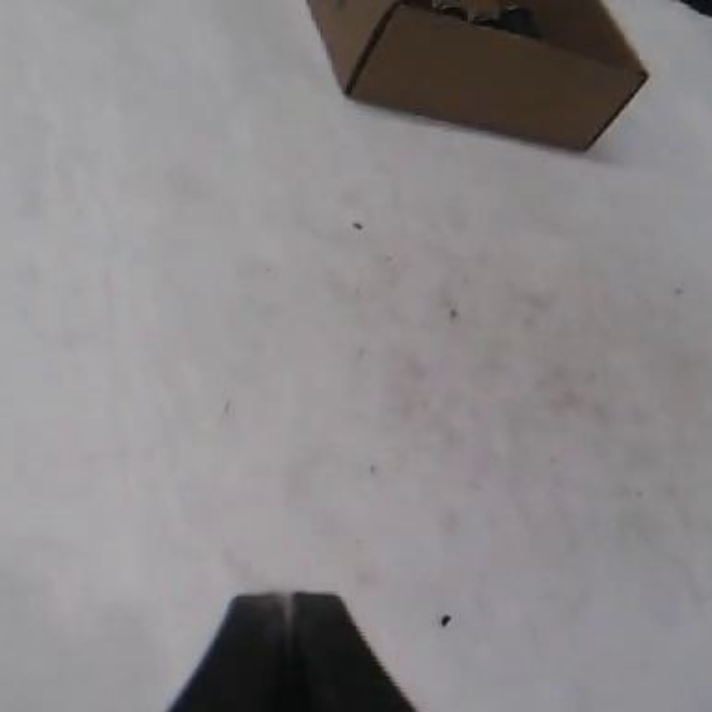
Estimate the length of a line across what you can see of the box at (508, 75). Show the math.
Real size ~ 16.2 cm
Opposite edges: (334, 75), (647, 75)
Size in pixels = 647 - 334 = 313 px
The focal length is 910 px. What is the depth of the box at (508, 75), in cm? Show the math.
Depth = focal length * real size / size in pixels = 910 * 16.2 / 313 = 47.1 cm
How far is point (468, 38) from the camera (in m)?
0.417
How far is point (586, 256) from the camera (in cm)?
44.0
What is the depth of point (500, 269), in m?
0.406
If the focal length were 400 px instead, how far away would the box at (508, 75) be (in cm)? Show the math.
Depth = focal length * real size / size in pixels = 400 * 16.2 / 313 = 20.7 cm
